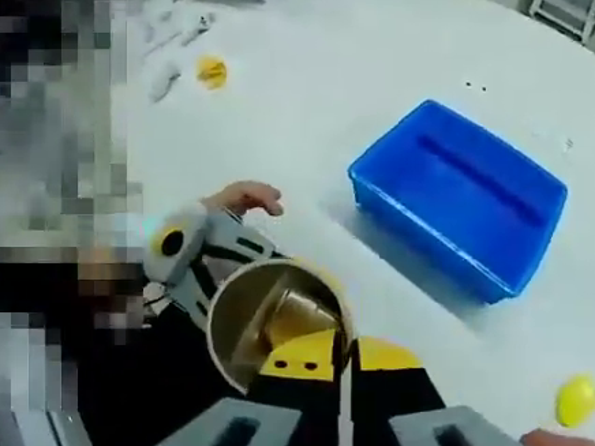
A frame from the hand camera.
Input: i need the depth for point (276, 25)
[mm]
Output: Roughly 684 mm.
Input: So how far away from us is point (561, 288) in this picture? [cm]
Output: Approximately 24.6 cm.
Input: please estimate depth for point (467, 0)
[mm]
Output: Point (467, 0) sits about 612 mm away.
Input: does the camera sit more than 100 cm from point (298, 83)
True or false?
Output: False.
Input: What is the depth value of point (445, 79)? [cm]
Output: Depth: 44.6 cm.
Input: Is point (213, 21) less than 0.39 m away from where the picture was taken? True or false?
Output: False.
